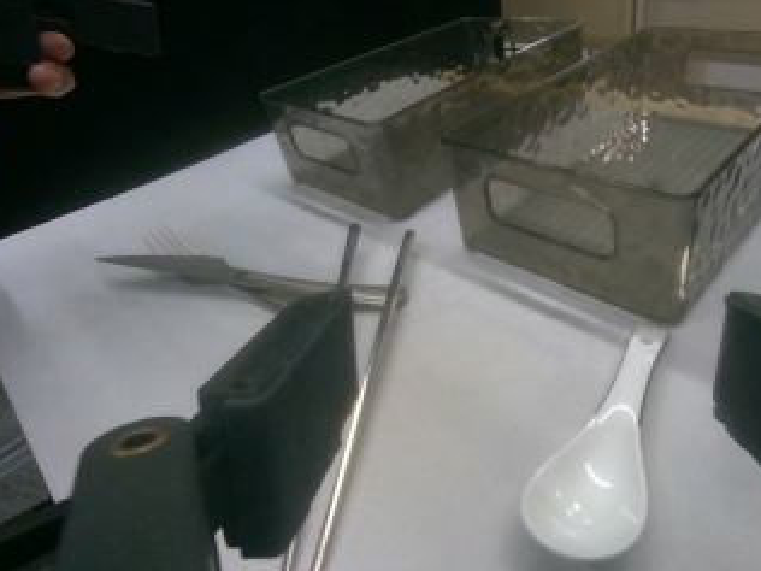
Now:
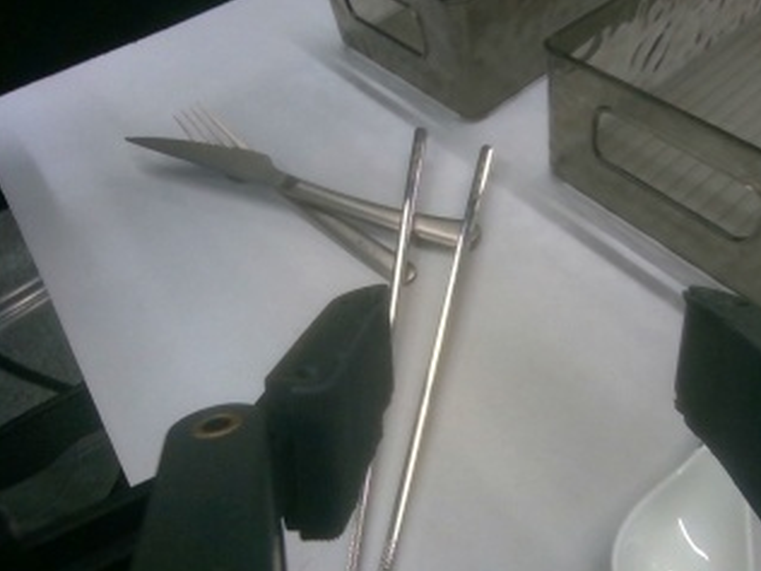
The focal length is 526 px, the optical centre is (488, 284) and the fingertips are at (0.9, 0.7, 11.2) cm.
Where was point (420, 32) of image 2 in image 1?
[351, 154]
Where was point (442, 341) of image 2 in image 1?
[369, 380]
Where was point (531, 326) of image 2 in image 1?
[450, 355]
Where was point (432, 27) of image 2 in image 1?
[360, 147]
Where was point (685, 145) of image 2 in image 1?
[553, 191]
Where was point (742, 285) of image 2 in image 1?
[625, 300]
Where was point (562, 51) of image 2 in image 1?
[455, 140]
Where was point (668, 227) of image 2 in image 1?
[557, 266]
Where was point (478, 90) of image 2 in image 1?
[402, 195]
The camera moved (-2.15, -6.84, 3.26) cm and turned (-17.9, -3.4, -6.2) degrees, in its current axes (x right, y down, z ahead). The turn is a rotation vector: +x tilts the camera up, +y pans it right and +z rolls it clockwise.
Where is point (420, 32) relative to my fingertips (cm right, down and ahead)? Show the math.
Match in image 1: (351, 154)
Lens distortion: small
Without the rotation = (351, 154) rotated by (17.9, 3.4, 6.2) degrees = (393, -53)
Shift in y = -53 − 32 = -85 px
Pixels from centre = -53 − 284 = -337 px
Depth = (focal length × move down − pixels from centre × move ahead) ÷ shift = (526 × (-6.84) − (-337) × 3.26) ÷ (-85) = (-3597.84 − (-1098.62)) ÷ (-85) = -2499.22 ÷ (-85) = 29.4 cm
Right of the camera = (x − centre x) × depth ÷ focal length = (420 − 488) × 29.4 ÷ 526 = -3.8 cm
Down from the camera = (y − centre y) × depth ÷ focal length = (32 − 284) × 29.4 ÷ 526 = -14.1 cm
Offset = (right, down, depth) − fingertips = (-3.8, -14.1, 29.4) − (0.9, 0.7, 11.2) = (-4.7, -14.8, 18.2) cm
Is that point where the fingertips would close? no
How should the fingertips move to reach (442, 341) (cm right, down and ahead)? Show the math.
Match in image 1: (369, 380)
Lens distortion: small
Without the rotation = (369, 380) rotated by (17.9, 3.4, 6.2) degrees = (401, 203)
Shift in y = 203 − 341 = -138 px
Pixels from centre = 203 − 284 = -81 px
Depth = (focal length × move down − pixels from centre × move ahead) ÷ shift = (526 × (-6.84) − (-81) × 3.26) ÷ (-138) = (-3597.84 − (-264.06)) ÷ (-138) = -3333.78 ÷ (-138) = 24.2 cm
Right of the camera = (x − centre x) × depth ÷ focal length = (442 − 488) × 24.2 ÷ 526 = -2.1 cm
Down from the camera = (y − centre y) × depth ÷ focal length = (341 − 284) × 24.2 ÷ 526 = 2.6 cm
Offset = (right, down, depth) − fingertips = (-2.1, 2.6, 24.2) − (0.9, 0.7, 11.2) = (-3.0, 1.9, 13.0) cm
Is that point where the fingertips would close? no
